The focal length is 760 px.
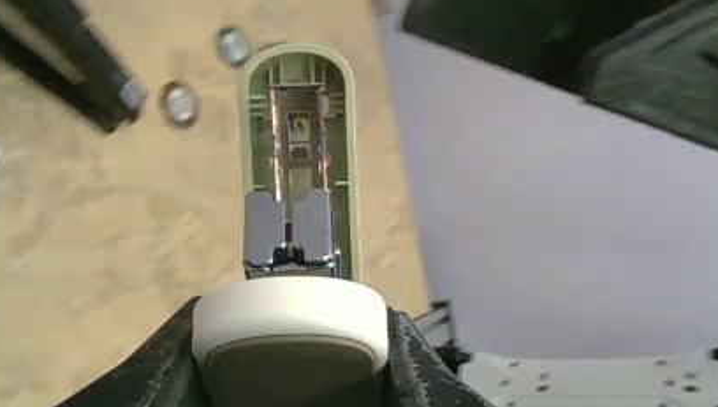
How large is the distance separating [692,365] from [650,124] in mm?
414

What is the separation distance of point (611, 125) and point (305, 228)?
0.782 m

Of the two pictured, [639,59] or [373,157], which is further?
[373,157]

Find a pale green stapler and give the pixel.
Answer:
(296, 104)

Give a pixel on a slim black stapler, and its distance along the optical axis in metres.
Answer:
(37, 44), 0.486 metres

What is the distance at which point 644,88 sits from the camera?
0.639ft

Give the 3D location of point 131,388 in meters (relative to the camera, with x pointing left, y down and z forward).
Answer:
(0.029, 0.024, 0.096)

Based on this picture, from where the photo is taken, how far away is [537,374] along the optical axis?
597 millimetres

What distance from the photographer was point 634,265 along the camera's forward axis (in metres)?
0.853

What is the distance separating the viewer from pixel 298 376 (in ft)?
0.389

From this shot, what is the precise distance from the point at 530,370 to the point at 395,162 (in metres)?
0.388

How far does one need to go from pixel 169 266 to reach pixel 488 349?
0.500 meters

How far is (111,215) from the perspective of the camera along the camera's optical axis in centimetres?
53.3

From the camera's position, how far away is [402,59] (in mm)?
967

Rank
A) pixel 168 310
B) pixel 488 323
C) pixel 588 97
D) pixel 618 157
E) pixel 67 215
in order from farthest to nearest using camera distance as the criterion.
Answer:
pixel 488 323 > pixel 618 157 > pixel 168 310 > pixel 67 215 > pixel 588 97

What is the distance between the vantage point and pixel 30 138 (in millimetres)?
484

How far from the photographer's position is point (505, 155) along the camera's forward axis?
2.998 feet

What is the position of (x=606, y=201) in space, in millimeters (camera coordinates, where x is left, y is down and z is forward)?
(-279, -2, 862)

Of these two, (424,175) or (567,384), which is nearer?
(567,384)
